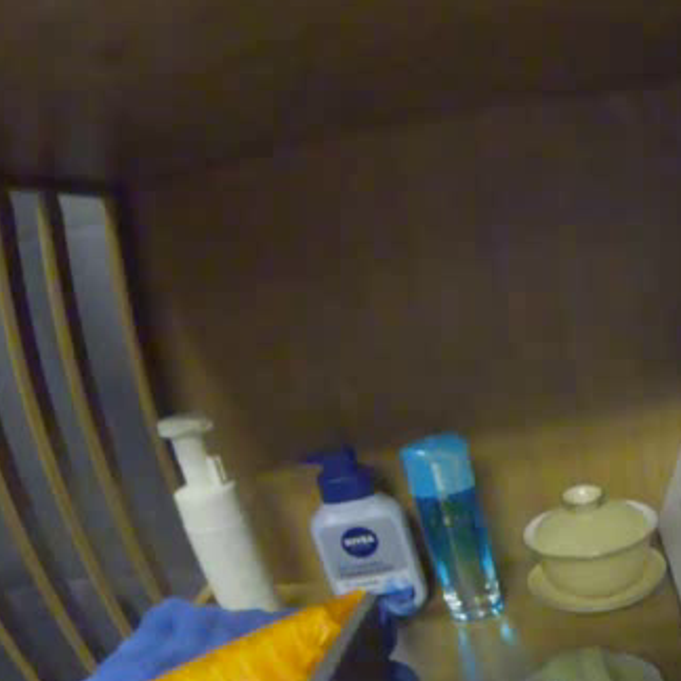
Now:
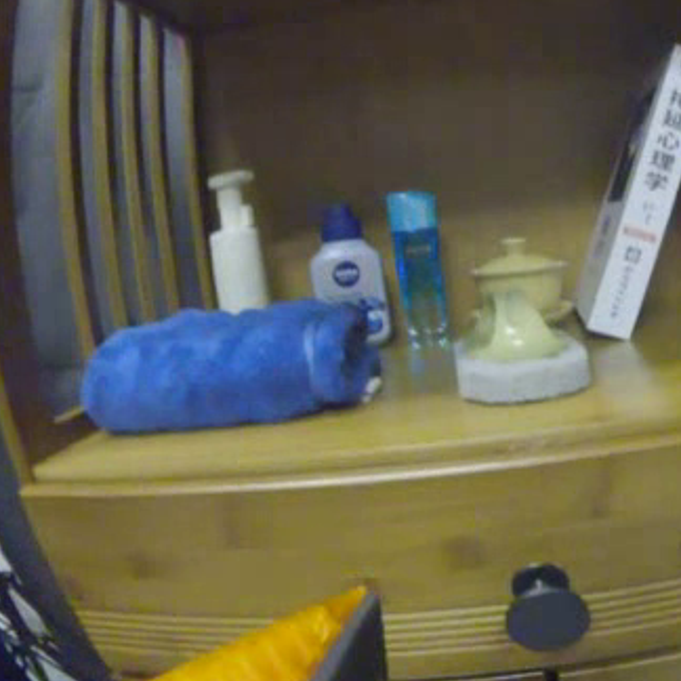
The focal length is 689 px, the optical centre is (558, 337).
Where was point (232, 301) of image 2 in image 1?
[220, 582]
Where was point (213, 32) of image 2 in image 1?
[141, 183]
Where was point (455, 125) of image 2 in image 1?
[489, 305]
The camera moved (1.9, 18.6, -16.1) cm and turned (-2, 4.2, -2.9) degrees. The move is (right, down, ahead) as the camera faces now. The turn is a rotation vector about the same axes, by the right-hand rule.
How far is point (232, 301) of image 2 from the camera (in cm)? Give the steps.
Match in image 1: (220, 582)
Lens distortion: too large to triangulate
Depth ≈ 53.2 cm
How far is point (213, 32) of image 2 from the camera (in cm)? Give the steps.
Match in image 1: (141, 183)
Lens distortion: too large to triangulate
Depth ≈ 54.9 cm
